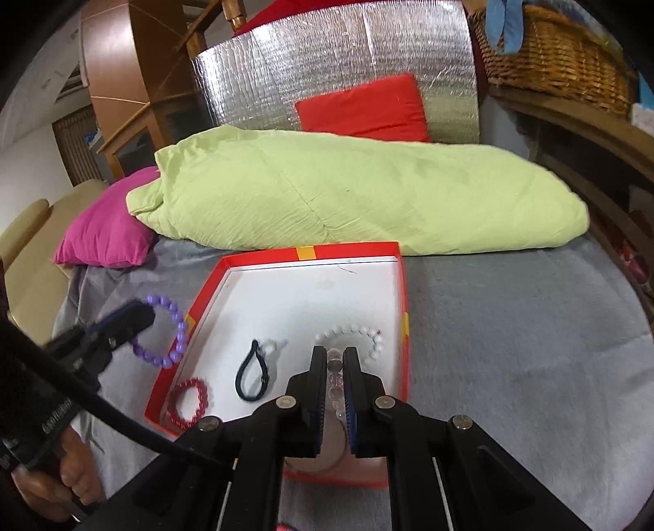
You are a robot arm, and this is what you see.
I'd like the distance from the camera to point [206, 235]. Round it.
15 in
quick q: point [474, 169] farther from cam than point [355, 126]? Yes or no?
no
Which object, point [337, 367] or point [147, 178], has more distance to the camera?
point [147, 178]
For this image, determine the depth of point [419, 276]. Round it.
12 in
what is distance of point [186, 147] to the camera
Round it.
16 in
Estimate the distance that separates point [147, 178] and point [337, 367]. Round it.
28 in
